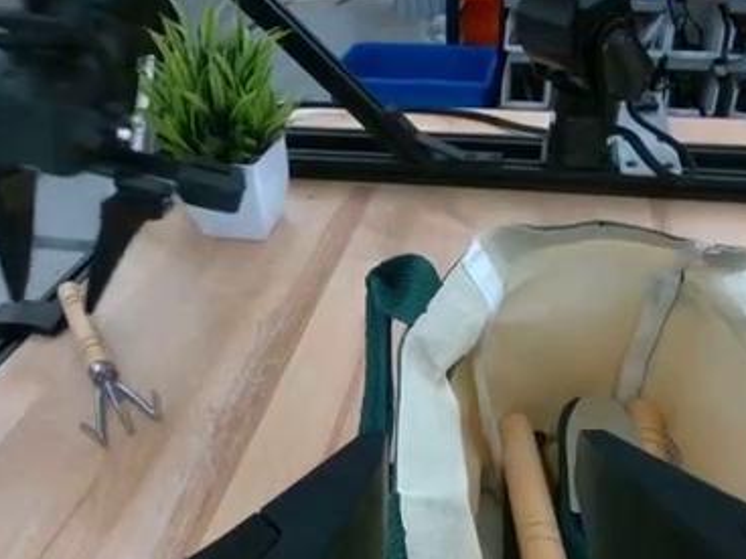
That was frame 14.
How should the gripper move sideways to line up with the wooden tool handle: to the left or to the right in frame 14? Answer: Right
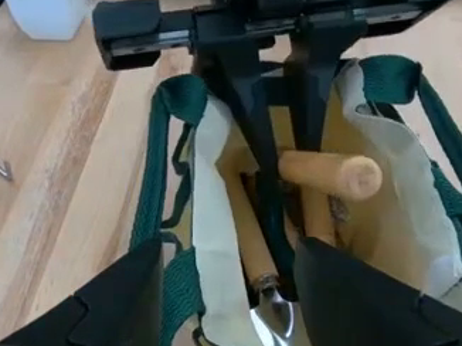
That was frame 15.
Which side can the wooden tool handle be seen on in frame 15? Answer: Right
